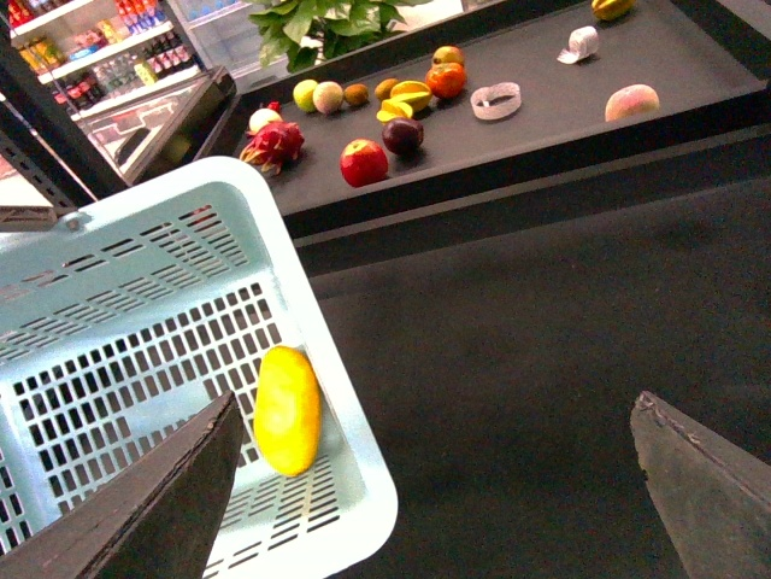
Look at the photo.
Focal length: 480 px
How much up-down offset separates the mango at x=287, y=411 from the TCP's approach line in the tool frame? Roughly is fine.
down: 24 cm
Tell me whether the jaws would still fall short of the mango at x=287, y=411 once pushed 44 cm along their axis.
nope
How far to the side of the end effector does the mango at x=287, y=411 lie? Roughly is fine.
left: 10 cm
